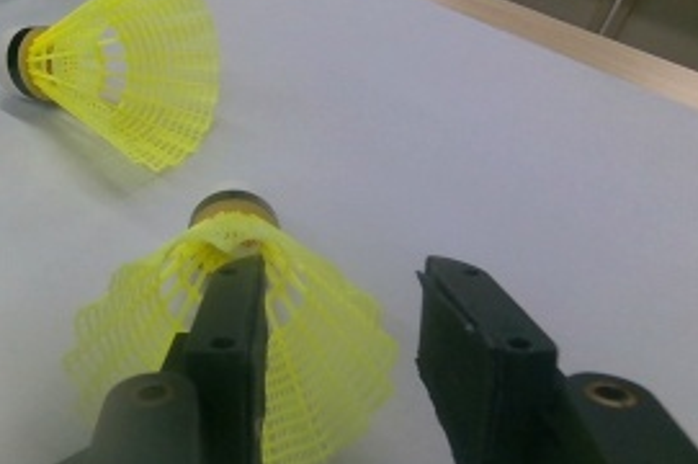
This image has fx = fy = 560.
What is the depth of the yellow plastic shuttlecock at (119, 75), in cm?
18.0
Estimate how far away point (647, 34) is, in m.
1.20
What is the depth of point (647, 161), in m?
0.24
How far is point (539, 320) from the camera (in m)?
0.17
